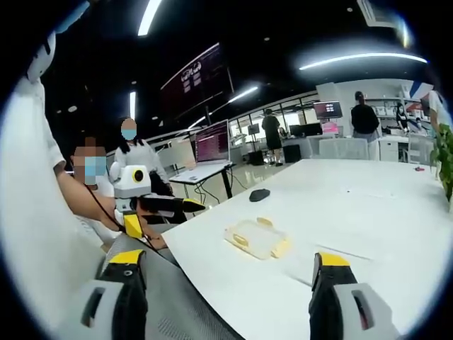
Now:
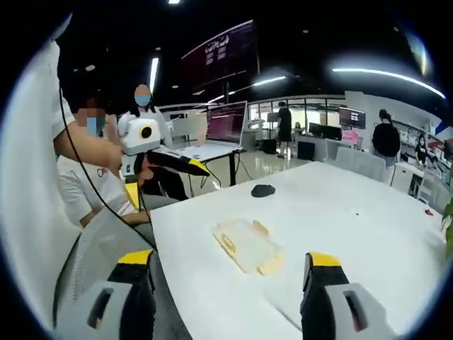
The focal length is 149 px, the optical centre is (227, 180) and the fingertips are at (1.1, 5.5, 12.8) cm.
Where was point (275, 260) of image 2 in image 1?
[285, 242]
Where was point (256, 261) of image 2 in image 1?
[269, 247]
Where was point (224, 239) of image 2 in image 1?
[236, 238]
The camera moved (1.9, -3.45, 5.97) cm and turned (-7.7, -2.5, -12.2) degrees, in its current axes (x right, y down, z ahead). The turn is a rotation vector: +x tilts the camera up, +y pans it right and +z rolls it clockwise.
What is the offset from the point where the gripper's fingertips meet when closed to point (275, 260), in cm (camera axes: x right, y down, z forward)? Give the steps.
Match in image 1: (285, 242)
Lens distortion: too large to triangulate
Estimated depth ≈ 28.3 cm
Right of the camera ≈ 10.5 cm
Down from the camera ≈ 17.6 cm
From the fingertips = (right, down, depth) − fingertips = (10.5, 17.6, 28.3) − (1.1, 5.5, 12.8) = (9.4, 12.1, 15.5) cm
Between the fingers? no
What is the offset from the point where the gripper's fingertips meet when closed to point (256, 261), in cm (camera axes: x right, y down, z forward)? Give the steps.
Match in image 1: (269, 247)
Lens distortion: large, but it has little effect on this depth
With the camera's turn undone = (269, 247) rotated by (7.7, 2.5, 12.2) degrees = (261, 232)
Parallax in y = 232 − 261 = -29 px
Pixels from centre = 232 − 180 = 52 px
Depth = (focal length × move down − pixels from centre × move ahead) ÷ parallax = (149 × (-3.45) − 52 × 5.97) ÷ (-29) = (-514.05 − 310.44) ÷ (-29) = -824.49 ÷ (-29) = 28.4 cm
Right of the camera ≈ 6.2 cm
Down from the camera ≈ 17.3 cm
From the fingertips = (right, down, depth) − fingertips = (6.2, 17.3, 28.4) − (1.1, 5.5, 12.8) = (5.1, 11.8, 15.6) cm
Between the fingers? no
